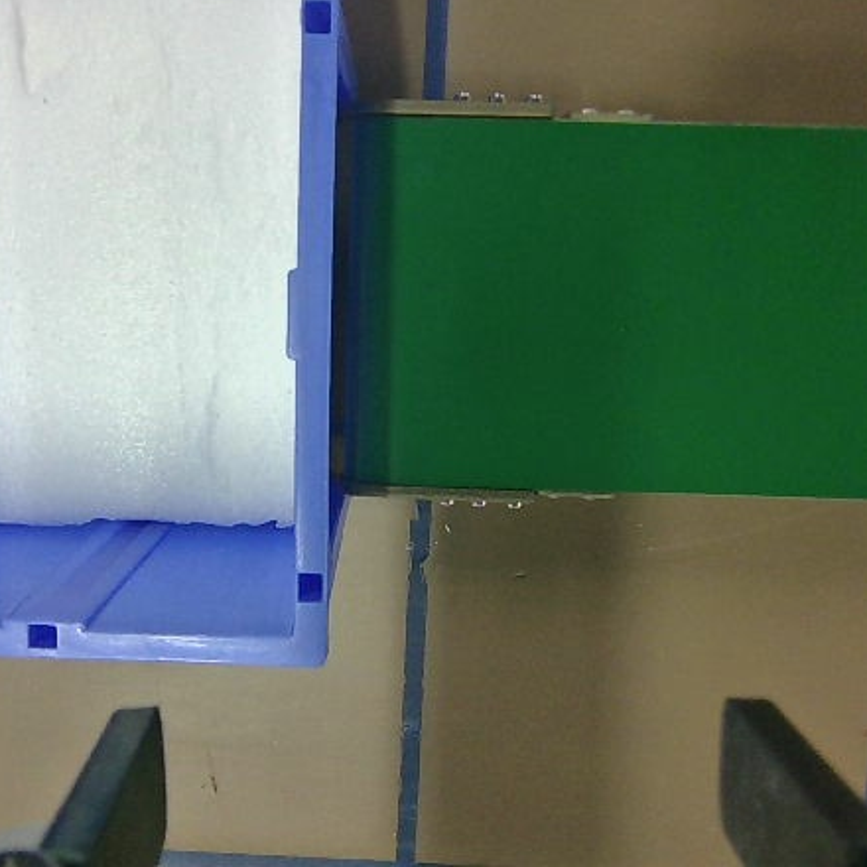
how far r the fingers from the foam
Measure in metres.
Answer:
Around 0.326 m to the foam.
